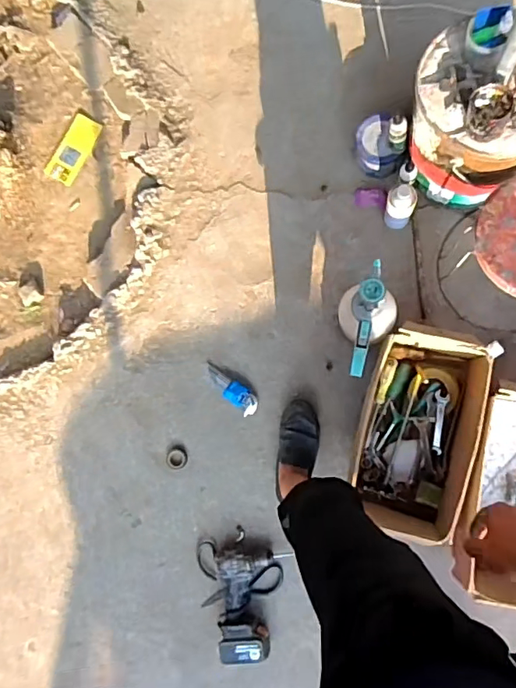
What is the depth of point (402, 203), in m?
1.18
